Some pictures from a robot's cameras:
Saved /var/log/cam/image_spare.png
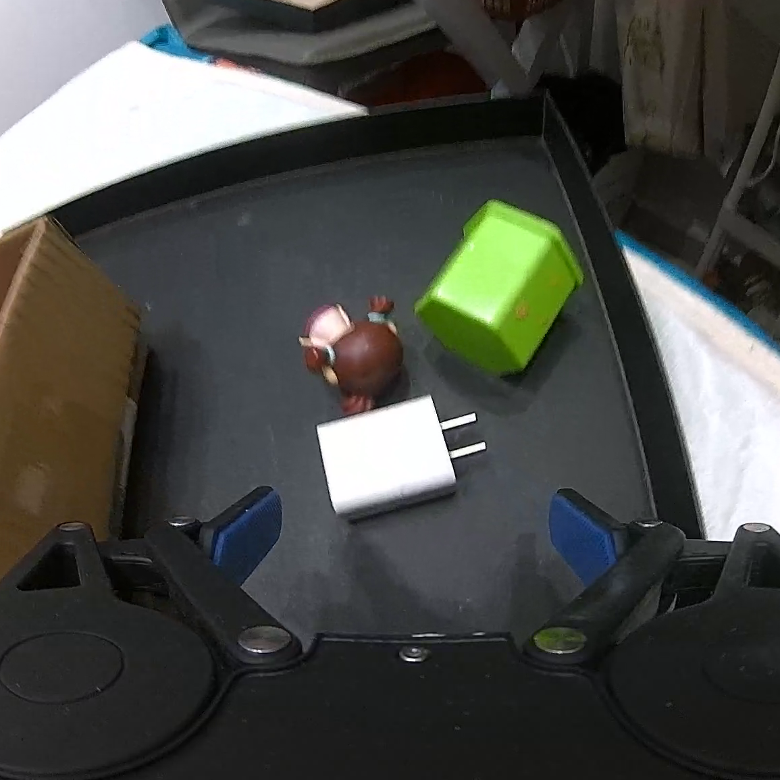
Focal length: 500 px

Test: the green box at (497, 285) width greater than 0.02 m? Yes
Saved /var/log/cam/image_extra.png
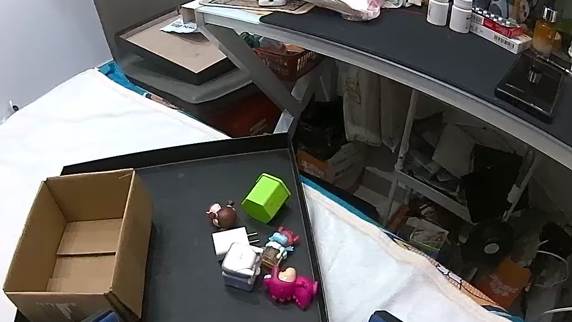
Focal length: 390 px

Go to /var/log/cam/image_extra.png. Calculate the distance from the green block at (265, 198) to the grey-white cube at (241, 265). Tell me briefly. Straight line: 0.102 m.
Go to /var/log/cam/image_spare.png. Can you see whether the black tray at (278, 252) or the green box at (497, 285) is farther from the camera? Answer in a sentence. The black tray is further.
